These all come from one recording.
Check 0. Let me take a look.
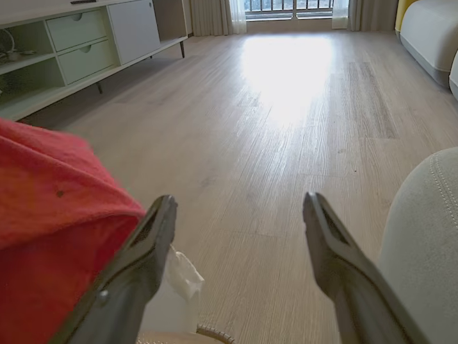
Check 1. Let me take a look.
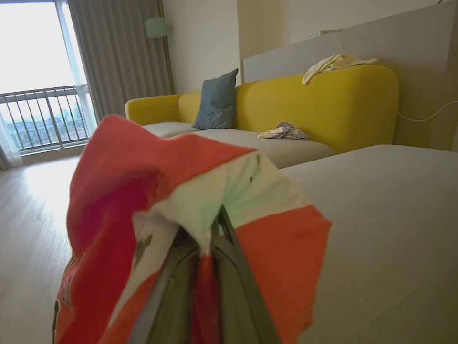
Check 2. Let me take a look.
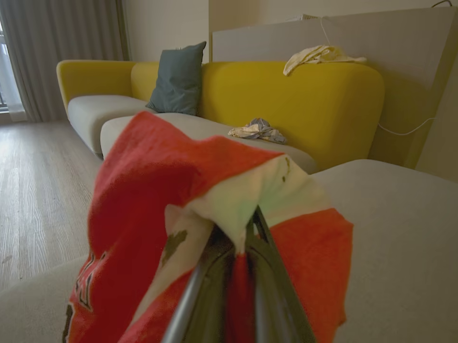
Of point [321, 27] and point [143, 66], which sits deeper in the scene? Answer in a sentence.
Point [143, 66] is further.

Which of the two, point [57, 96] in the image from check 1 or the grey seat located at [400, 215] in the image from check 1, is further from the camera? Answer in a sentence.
Point [57, 96] in the image from check 1 sits farther back.

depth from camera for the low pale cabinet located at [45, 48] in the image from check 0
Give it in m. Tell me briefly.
Approximately 1.34 m.

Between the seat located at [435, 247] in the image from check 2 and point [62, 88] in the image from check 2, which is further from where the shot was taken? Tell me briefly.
point [62, 88] in the image from check 2

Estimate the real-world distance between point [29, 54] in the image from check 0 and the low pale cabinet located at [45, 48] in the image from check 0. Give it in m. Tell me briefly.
Looks like 0.07 m.

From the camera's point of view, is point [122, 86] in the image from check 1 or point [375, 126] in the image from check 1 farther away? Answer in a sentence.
It's point [122, 86] in the image from check 1.

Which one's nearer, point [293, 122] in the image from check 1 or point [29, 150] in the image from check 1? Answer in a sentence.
Point [293, 122] in the image from check 1 is closest.

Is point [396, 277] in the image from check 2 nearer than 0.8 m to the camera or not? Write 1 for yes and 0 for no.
1

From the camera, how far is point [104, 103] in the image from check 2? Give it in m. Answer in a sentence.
It's about 1.71 m away.

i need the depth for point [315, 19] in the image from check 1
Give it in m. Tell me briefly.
Approximately 1.72 m.

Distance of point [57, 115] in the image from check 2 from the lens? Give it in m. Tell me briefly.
Somewhere near 2.82 m.

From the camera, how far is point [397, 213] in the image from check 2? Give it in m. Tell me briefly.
Maybe 0.48 m.

